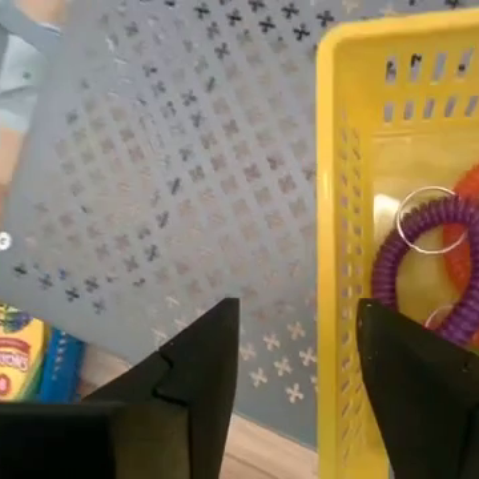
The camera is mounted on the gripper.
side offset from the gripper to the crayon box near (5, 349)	left 0.22 m
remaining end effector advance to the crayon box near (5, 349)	0.20 m
